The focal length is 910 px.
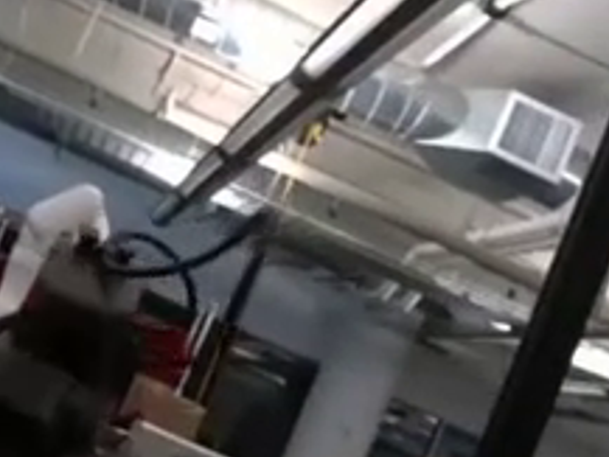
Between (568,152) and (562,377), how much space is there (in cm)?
324.5

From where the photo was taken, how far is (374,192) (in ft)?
16.203

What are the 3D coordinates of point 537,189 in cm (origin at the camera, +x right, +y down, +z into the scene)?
(89.9, -14.0, 399.7)

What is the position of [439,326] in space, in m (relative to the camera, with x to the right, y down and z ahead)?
(0.713, 0.552, 5.274)

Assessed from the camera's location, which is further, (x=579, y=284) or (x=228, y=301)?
(x=228, y=301)

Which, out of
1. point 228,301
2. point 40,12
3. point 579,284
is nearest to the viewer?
point 579,284

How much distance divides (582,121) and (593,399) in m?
1.641

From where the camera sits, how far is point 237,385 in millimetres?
4866

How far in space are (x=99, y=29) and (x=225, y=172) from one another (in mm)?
934

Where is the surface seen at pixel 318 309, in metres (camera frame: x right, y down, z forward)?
(0.062, 0.448, 5.096)

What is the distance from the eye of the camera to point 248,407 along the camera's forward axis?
4857mm

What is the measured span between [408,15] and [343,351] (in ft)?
8.882

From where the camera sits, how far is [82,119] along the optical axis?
4.688 meters

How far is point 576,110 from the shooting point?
13.682 ft

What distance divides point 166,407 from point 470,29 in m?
1.932

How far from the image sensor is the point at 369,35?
9.518 feet

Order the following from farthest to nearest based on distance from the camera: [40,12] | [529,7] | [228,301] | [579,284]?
1. [228,301]
2. [40,12]
3. [529,7]
4. [579,284]

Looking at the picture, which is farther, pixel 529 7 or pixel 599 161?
pixel 529 7

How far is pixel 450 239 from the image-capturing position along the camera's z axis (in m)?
4.999

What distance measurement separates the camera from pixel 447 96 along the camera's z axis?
12.775 feet

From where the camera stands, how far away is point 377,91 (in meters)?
3.826

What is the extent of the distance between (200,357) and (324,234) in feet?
3.104
